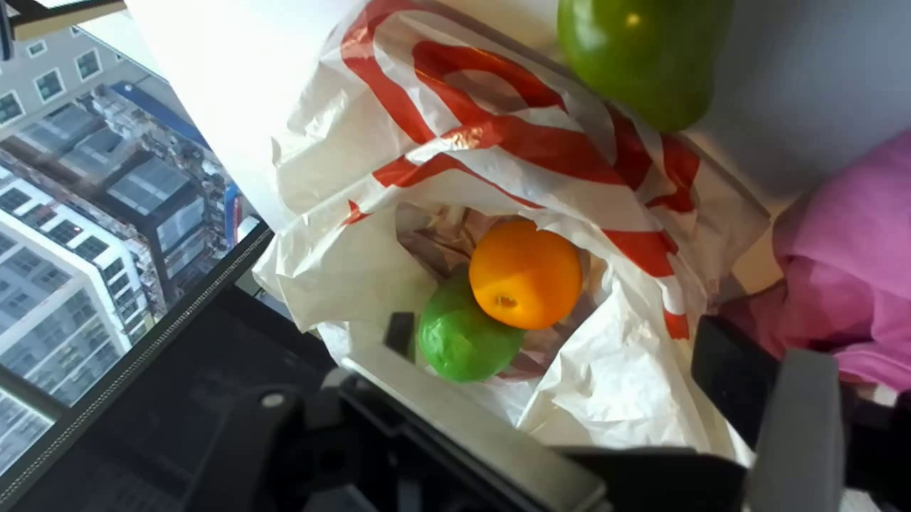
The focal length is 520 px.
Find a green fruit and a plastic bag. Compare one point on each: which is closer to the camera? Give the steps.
Green fruit: pixel (462, 338), depth ≈ 36.4 cm
Plastic bag: pixel (541, 143), depth ≈ 24.5 cm
Compare the depths: 24.5 < 36.4
Closer: plastic bag
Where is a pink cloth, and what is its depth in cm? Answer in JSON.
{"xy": [848, 256], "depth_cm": 22.6}
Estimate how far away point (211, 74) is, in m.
0.397
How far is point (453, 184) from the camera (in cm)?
29.3
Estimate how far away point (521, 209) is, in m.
0.303
